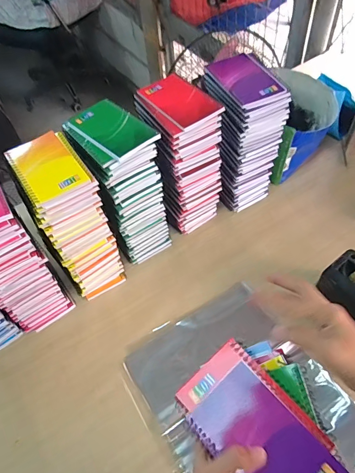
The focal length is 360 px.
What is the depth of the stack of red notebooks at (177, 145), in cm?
69.3
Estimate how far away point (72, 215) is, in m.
0.571
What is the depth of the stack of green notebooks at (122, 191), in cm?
66.3
